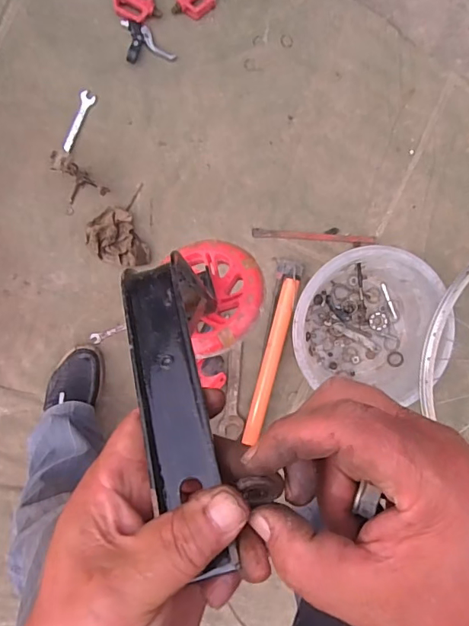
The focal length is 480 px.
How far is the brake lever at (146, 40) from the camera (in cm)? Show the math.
Endpoints: (126, 57), (177, 57)
Physical size ≈ 10.2 cm
Size in the image = 177 - 126 = 51 px
Distance = focal length × physical size / size in the image = 480 × 10.2 / 51 = 96.0 cm
